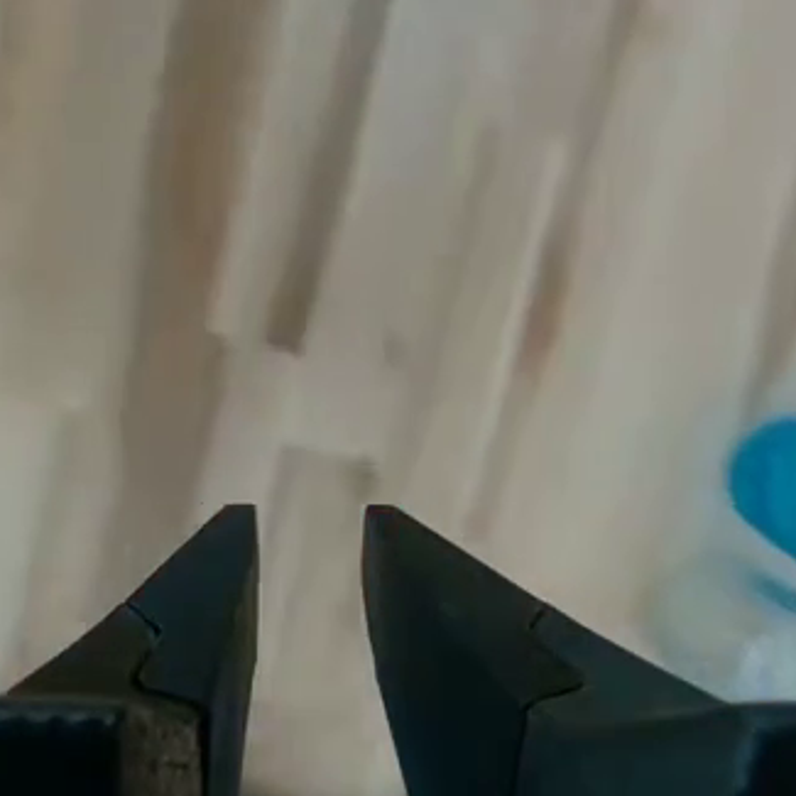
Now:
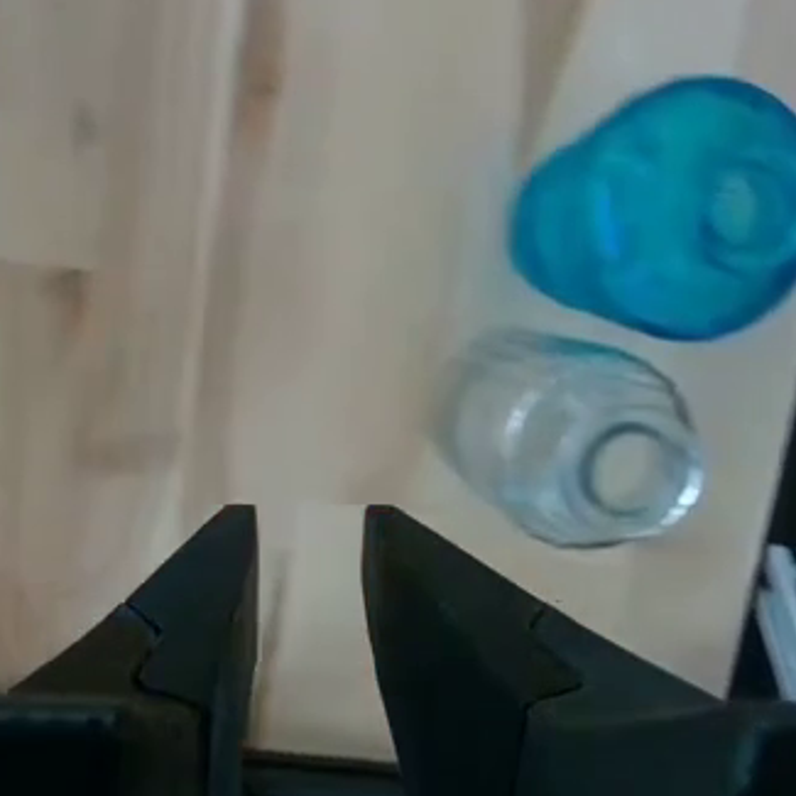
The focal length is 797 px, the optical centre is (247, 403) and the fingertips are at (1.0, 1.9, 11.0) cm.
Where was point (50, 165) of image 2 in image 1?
[361, 377]
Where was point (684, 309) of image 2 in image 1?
out of view
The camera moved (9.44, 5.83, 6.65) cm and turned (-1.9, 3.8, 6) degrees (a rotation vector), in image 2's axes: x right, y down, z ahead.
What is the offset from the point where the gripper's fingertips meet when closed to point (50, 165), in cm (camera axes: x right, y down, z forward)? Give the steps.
Same point in image 1: (361, 377)
Lens distortion: small
Corrected for the turn = (361, 377) rotated by (1.9, -3.8, -6) degrees = (303, 342)
Disparity in x = 303 - 50 = 253 px
Pixels from centre = 303 - 247 = 56 px
Depth = (focal length * move right - pixels from centre * move ahead) / disparity = (797 * 9.44 - 56 * 6.65) / 253 = (7523.68 - 372.4) / 253 = 7151.28 / 253 = 28.3 cm
Right of the camera = (x - centre x) * depth / focal length = (50 - 247) * 28.3 / 797 = -7.0 cm
Down from the camera = (y - centre y) * depth / focal length = (165 - 403) * 28.3 / 797 = -8.5 cm
Offset = (right, down, depth) - fingertips = (-7.0, -8.5, 28.3) - (1.0, 1.9, 11.0) = (-8.0, -10.4, 17.3) cm
Between the fingers? no
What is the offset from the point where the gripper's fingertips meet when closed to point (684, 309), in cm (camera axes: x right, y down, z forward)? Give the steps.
Same point in image 1: out of view, so can't triangulate
Estimated depth ≈ 21.1 cm
Right of the camera = (x - centre x) * depth / focal length = (684 - 247) * 21.1 / 797 = 11.6 cm
Down from the camera = (y - centre y) * depth / focal length = (309 - 403) * 21.1 / 797 = -2.5 cm
Offset = (right, down, depth) - fingertips = (11.6, -2.5, 21.1) - (1.0, 1.9, 11.0) = (10.6, -4.4, 10.1) cm
Between the fingers? no
